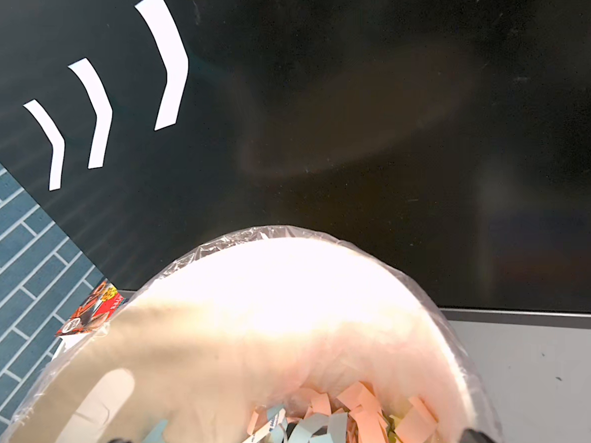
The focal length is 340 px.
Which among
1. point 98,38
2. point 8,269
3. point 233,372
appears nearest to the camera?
point 98,38

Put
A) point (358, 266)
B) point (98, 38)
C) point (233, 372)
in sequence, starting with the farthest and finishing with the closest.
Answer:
point (233, 372)
point (98, 38)
point (358, 266)

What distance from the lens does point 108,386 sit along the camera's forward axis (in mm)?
239

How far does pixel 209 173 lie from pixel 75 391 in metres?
0.18

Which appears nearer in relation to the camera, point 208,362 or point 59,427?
point 59,427

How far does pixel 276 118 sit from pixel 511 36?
0.424 ft

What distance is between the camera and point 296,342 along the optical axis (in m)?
0.29

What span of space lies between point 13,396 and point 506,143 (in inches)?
33.82

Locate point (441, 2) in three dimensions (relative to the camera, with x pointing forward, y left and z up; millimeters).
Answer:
(170, -68, 95)

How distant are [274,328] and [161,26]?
222 mm

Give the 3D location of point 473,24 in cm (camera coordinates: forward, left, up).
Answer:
(17.0, -8.3, 8.6)

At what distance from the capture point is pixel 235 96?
0.23 meters

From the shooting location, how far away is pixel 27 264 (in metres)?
0.67

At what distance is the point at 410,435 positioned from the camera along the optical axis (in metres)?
0.24

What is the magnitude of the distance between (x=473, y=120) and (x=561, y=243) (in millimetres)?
96

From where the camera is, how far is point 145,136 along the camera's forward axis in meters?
0.28

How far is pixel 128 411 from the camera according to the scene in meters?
0.25

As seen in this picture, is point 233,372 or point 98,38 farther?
point 233,372

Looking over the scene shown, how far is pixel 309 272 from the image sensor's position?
23.8 cm

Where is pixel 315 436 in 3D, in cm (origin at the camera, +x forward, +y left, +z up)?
(28.7, -1.7, -18.1)

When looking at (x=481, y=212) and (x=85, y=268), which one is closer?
(x=481, y=212)

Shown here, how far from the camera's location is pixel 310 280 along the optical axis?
0.797 ft
